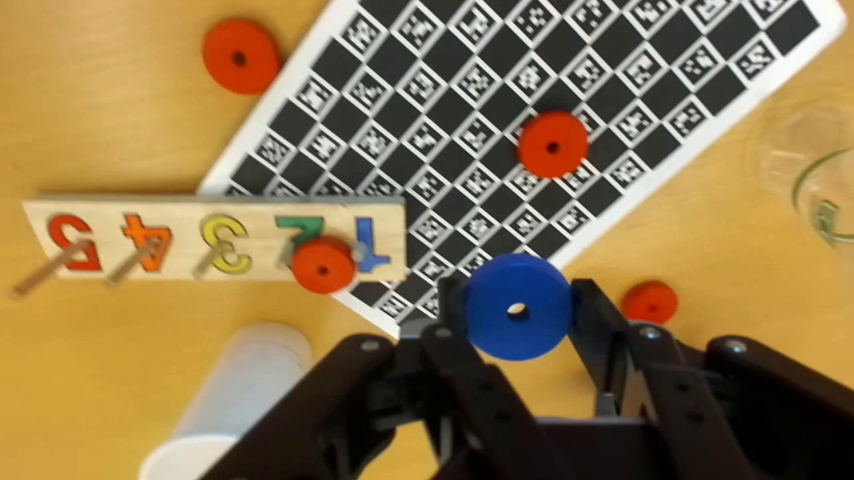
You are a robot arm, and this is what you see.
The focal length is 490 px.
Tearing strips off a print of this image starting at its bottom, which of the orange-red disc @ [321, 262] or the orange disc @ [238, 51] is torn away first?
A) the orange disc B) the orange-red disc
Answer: B
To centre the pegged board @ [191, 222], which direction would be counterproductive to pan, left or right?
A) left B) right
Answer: B
